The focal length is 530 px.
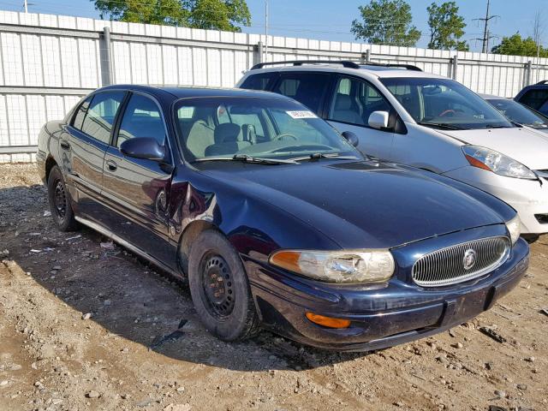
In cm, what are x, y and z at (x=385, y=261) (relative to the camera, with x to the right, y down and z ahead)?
(58, 29, 274)

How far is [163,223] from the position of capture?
12.3 feet

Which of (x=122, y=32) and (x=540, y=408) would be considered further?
(x=122, y=32)

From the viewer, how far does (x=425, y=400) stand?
112 inches

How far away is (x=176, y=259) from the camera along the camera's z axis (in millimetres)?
3715

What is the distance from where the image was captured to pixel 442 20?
6088 centimetres

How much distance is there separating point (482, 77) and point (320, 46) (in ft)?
22.0

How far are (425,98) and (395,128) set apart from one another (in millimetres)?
691

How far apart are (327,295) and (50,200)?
4.33 metres

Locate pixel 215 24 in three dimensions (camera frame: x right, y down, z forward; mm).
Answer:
(-5378, -16604, 48562)

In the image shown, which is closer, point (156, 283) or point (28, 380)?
point (28, 380)

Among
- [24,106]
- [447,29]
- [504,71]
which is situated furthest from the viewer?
[447,29]

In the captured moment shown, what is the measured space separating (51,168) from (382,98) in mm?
3763

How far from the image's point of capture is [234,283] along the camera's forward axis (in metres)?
3.12

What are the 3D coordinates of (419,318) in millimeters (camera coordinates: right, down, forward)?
(757, 592, 2762)

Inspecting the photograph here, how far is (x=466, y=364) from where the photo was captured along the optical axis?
3229mm

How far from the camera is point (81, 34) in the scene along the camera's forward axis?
1071 centimetres

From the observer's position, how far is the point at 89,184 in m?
4.84

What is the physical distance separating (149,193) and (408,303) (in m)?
2.08

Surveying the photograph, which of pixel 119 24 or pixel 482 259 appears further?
pixel 119 24

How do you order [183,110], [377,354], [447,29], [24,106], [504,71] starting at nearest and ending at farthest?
[377,354] → [183,110] → [24,106] → [504,71] → [447,29]

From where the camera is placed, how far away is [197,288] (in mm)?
3496

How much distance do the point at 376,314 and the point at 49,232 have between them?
4389 mm
